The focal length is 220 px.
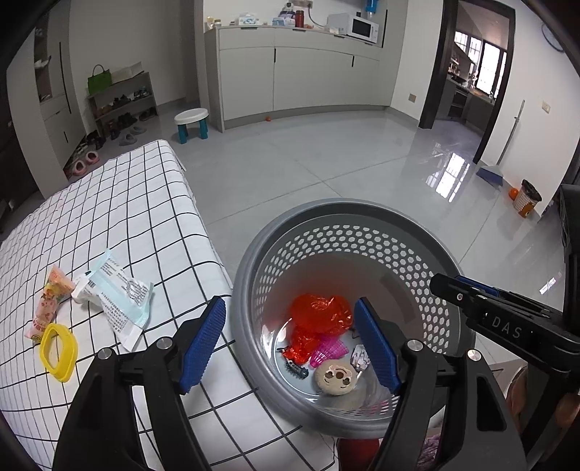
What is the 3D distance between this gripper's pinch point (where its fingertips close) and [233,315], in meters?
0.067

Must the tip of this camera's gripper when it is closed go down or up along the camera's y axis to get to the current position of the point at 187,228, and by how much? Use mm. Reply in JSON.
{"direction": "up", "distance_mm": 53}

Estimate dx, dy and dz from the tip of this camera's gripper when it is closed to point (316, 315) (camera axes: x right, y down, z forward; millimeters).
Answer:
(42, 83, 215)

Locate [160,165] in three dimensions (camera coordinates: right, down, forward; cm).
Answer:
(-25.5, -15.2, 36.6)

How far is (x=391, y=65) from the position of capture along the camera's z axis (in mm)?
1701

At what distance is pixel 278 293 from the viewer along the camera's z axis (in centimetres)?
31.2

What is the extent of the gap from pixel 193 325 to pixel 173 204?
0.260 metres

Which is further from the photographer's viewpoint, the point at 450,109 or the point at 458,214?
the point at 450,109

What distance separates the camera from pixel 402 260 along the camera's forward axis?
0.959 feet

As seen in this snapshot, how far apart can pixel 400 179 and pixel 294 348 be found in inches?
46.62

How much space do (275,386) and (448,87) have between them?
13.178ft

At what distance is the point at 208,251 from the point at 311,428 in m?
0.209

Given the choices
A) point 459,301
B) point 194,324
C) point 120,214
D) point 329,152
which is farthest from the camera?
point 329,152

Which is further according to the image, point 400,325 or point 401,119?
point 401,119

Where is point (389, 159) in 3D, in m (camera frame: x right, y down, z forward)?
(0.674, -0.563, 1.332)

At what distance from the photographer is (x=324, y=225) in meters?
0.284

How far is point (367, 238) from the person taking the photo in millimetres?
305

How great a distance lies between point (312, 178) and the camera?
1.114m

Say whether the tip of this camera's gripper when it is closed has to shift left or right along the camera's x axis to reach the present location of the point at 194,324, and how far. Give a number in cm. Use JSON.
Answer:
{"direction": "left", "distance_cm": 4.2}

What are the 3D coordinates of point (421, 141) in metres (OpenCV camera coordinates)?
(1.239, -0.957, 1.686)

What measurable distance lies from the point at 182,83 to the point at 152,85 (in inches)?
15.97

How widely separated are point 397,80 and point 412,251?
2.769 m

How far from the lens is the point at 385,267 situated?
31.9 cm

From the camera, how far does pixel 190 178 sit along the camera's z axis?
110.5 cm

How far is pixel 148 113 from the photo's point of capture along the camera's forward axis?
1.941m

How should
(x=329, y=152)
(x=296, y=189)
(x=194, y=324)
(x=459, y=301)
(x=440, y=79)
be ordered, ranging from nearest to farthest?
(x=194, y=324) < (x=459, y=301) < (x=296, y=189) < (x=329, y=152) < (x=440, y=79)

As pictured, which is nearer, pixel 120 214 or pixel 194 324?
pixel 194 324
